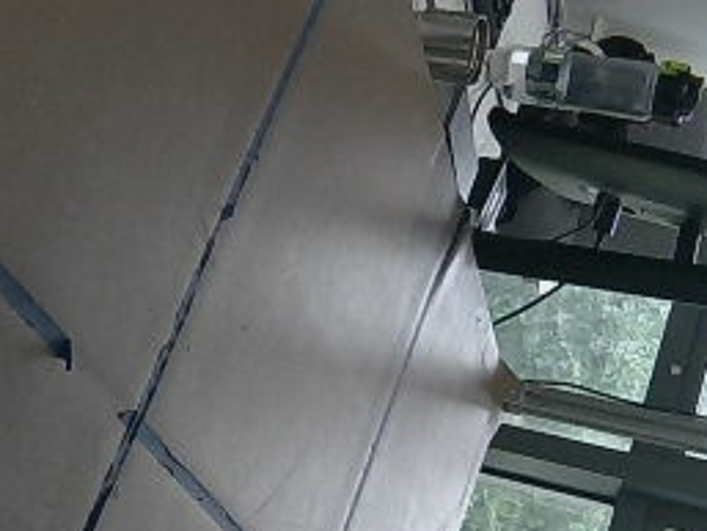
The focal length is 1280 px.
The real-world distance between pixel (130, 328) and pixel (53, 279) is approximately 0.082 meters.
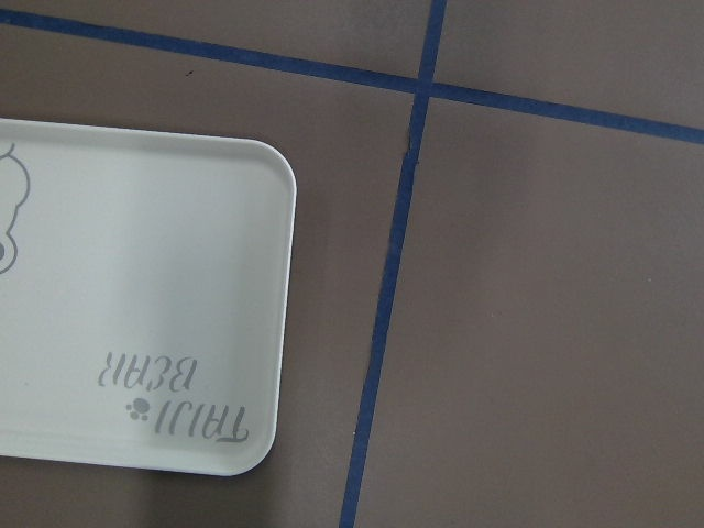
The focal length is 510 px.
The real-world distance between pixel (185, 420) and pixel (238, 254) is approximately 0.119 meters.
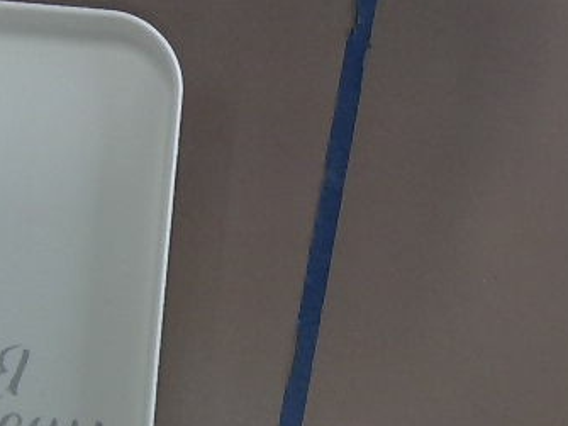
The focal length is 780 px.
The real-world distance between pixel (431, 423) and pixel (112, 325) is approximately 0.149 meters.
